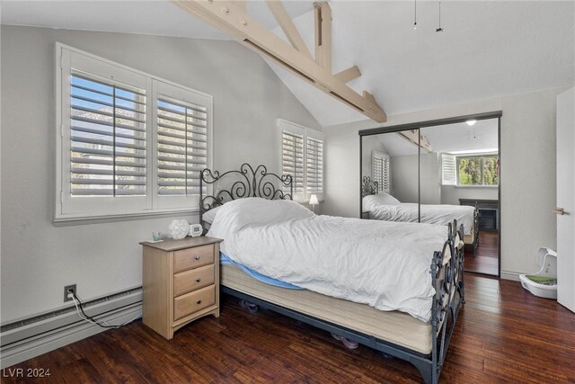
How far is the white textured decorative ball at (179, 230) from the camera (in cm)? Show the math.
Edge pixels: (168, 229), (189, 229)
Real size ≈ 19.7 cm
Size in pixels = 189 - 168 = 21 px
Focal length ≈ 270 px
Distance = focal length * real size / size in pixels = 270 * 19.7 / 21 = 253.3 cm
